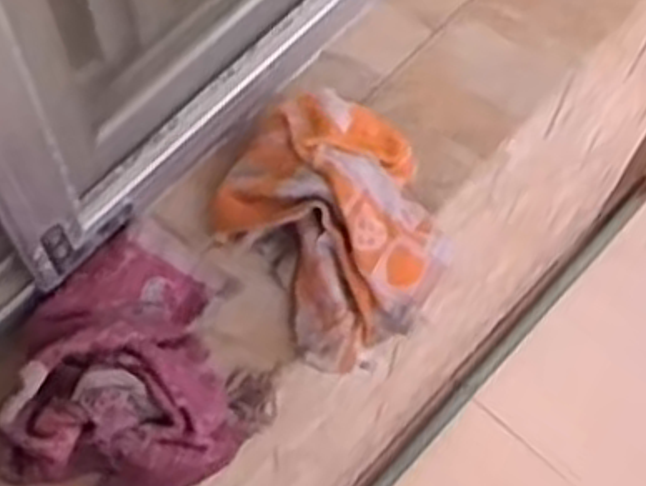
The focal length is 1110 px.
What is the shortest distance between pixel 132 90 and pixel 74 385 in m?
0.170

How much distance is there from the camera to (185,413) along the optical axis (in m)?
0.630

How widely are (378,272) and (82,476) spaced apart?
0.211m

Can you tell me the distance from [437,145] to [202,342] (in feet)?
0.695

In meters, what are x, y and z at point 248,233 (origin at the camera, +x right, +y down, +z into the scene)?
(-0.047, -0.006, 0.698)

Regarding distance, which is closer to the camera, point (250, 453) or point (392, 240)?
point (392, 240)

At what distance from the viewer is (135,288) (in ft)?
2.149

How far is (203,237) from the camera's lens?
71.1 centimetres

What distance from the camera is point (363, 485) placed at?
1.509 metres

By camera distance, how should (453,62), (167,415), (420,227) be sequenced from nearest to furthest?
(167,415), (420,227), (453,62)

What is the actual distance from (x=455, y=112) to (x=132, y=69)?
0.248 metres

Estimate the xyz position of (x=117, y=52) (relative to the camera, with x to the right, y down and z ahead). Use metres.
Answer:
(-0.114, -0.106, 0.616)

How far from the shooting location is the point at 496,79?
2.533 ft

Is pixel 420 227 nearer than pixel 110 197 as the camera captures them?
No

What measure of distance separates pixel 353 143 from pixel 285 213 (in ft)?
0.214

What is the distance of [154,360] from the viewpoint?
0.639 m

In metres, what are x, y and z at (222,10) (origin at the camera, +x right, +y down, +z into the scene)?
(-0.058, -0.133, 0.635)

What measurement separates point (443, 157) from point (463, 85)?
5.8cm

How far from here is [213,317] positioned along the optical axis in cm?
68.1

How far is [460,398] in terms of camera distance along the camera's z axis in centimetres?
163.6

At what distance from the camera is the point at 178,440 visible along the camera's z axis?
623 mm

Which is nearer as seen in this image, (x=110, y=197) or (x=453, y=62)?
(x=110, y=197)

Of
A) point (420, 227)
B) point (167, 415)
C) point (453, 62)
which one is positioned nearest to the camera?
point (167, 415)
